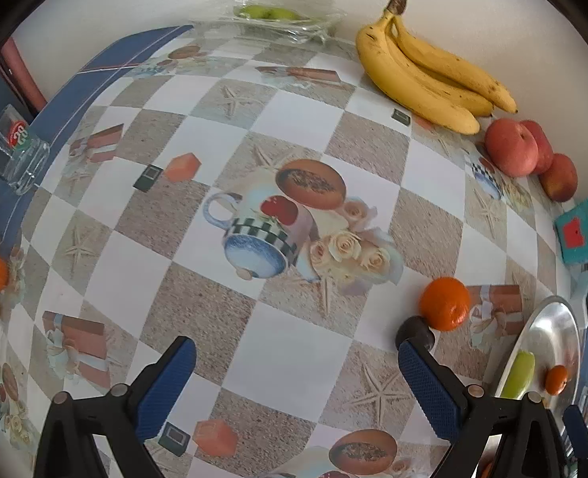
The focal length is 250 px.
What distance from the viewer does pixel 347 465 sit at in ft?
0.363

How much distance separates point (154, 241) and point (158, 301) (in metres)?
0.043

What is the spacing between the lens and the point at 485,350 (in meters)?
0.142

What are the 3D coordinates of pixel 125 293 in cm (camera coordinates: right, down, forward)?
(-12.2, 3.5, 14.3)

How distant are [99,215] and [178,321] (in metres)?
0.121

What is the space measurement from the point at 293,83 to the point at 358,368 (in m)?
0.261

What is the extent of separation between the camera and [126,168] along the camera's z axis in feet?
0.579

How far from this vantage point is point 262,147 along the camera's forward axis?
0.611ft

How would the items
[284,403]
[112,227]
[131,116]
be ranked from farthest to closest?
[131,116], [112,227], [284,403]

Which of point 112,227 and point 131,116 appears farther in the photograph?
point 131,116

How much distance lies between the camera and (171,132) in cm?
19.0

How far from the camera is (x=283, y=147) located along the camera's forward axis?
18.7 centimetres

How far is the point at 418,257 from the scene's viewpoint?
164 millimetres

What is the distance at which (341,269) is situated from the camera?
0.158 meters

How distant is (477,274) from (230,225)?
0.659 feet

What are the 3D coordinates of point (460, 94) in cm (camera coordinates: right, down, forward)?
(19.2, -17.8, 20.0)

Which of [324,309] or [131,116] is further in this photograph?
[131,116]

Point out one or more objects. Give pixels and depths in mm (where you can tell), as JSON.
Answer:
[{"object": "dark plum", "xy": [414, 333]}, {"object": "tabletop", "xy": [291, 105], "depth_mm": 204}]
